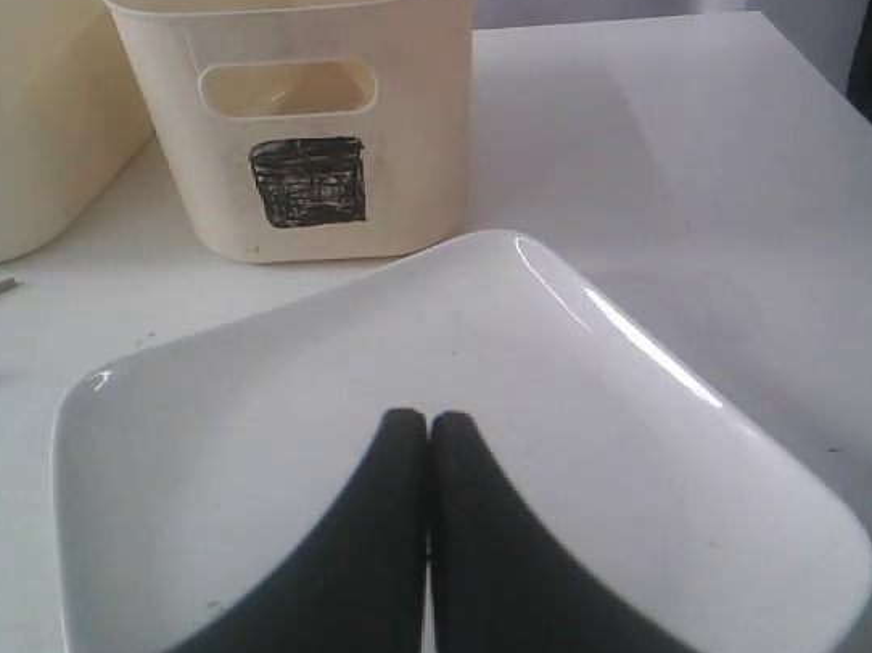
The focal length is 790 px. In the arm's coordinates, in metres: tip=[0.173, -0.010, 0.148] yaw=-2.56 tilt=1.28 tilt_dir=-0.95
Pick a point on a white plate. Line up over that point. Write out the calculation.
White plate: at (206, 446)
Where the gripper would land: below the image
Error right in the image ≈ -0.103 m
Error up in the image ≈ 0.135 m
Image right, in the arm's axes = (cos(yaw), sin(yaw)) = (cos(-2.56), sin(-2.56)) = (-0.836, -0.549)
Image up, in the arm's axes = (-sin(yaw), cos(yaw)) = (0.549, -0.836)
Move = error right · image right + error up · image up = -0.103 · (-0.836, -0.549) + 0.135 · (0.549, -0.836) = (0.160, -0.056) m
Target = tip + move = (0.173, -0.010) + (0.160, -0.056) = (0.333, -0.066) m
Length of the move = √(0.160² + (-0.056)²) = 0.170 m
Lined up before moving (within 0.02 m)? 0.170 ≥ 0.02, so no
